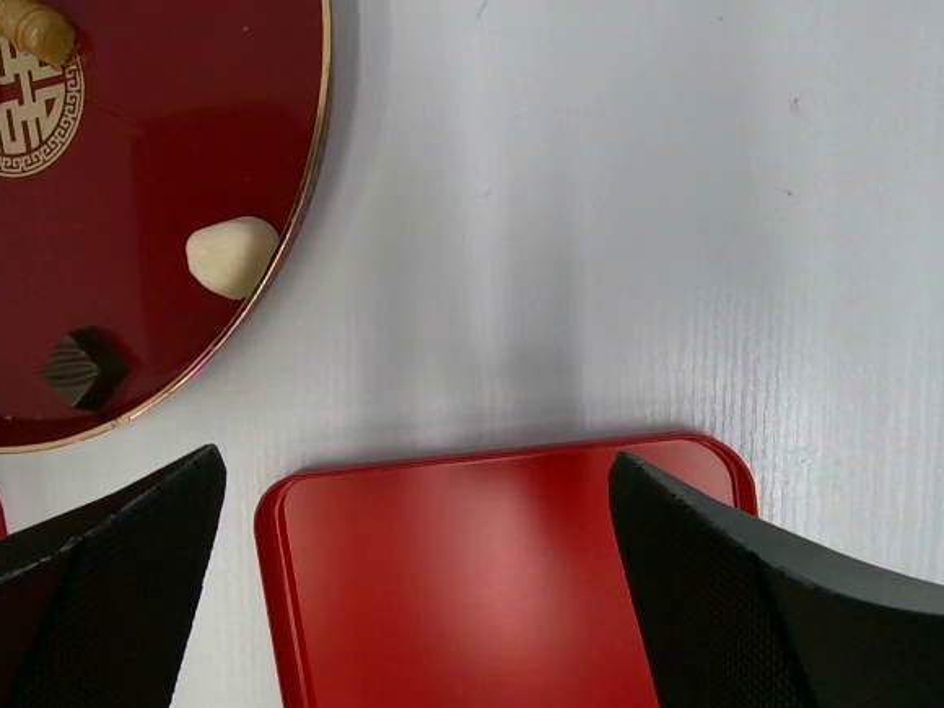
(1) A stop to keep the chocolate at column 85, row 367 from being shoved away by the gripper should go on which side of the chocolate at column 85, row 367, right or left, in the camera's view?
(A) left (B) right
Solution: (A)
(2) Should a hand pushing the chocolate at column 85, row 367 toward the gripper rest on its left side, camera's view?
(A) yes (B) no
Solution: (A)
